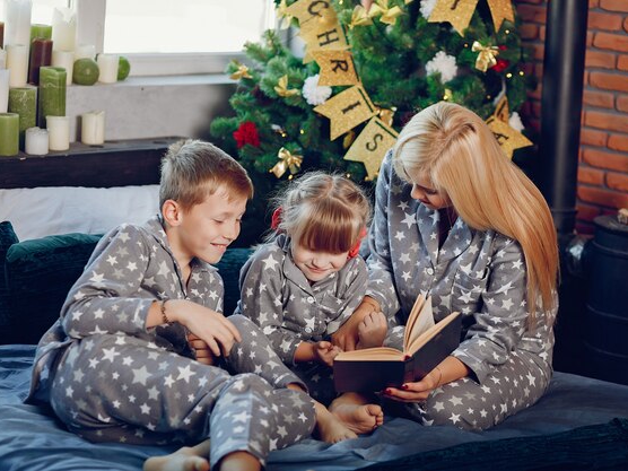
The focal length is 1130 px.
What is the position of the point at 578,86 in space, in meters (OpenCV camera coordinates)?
(0.92, -0.52, 3.93)

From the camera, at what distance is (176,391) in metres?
2.47

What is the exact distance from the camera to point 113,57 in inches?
161

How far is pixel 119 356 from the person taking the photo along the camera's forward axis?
2.51 meters

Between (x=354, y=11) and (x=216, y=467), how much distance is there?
6.92 feet

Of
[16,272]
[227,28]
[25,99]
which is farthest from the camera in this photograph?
[227,28]

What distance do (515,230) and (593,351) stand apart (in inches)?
43.5

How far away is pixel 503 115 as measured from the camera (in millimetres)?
4007

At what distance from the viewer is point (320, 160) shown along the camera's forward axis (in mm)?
4121

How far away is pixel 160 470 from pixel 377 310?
881 mm

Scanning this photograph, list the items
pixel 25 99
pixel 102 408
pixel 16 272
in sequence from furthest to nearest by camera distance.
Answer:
pixel 25 99 → pixel 16 272 → pixel 102 408

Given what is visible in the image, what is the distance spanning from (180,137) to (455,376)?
187cm

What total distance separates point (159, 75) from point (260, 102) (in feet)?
1.65

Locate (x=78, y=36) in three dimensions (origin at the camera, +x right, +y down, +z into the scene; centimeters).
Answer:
(-84, -71, 407)

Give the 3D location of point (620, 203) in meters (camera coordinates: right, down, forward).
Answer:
(1.13, -0.12, 4.17)

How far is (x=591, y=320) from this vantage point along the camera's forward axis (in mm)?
3820

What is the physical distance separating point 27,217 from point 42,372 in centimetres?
103

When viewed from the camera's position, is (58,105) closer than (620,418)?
No

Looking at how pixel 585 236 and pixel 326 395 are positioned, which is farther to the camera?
pixel 585 236

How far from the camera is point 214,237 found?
2.68 metres

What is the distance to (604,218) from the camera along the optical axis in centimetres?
384

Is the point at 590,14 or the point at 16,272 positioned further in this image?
the point at 590,14

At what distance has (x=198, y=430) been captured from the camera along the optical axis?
97.1 inches
